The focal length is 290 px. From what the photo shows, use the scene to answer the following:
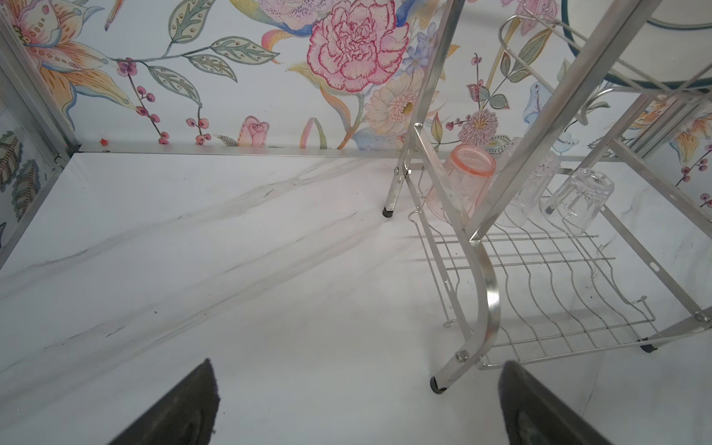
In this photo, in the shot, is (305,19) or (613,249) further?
(613,249)

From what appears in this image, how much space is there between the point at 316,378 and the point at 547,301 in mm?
327

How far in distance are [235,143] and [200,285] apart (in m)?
0.271

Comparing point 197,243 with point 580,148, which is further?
point 580,148

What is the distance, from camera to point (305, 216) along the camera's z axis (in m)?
0.421

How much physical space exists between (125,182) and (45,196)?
83mm

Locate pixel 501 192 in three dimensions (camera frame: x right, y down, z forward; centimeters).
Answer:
(10.1, -2.0, 20.0)

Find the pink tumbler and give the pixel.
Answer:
(464,183)

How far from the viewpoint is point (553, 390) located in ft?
1.070

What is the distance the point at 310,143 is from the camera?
54.4cm

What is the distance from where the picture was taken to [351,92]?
1.621 ft

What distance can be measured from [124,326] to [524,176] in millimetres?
379

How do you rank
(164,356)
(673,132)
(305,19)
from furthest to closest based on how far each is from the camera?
(673,132), (305,19), (164,356)

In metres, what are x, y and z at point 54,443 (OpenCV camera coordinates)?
(-0.238, 0.163, 0.235)

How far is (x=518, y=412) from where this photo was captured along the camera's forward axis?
3.37 inches

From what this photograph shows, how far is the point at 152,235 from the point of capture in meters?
0.357

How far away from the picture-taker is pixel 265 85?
0.454 meters

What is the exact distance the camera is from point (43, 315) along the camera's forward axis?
0.285 metres
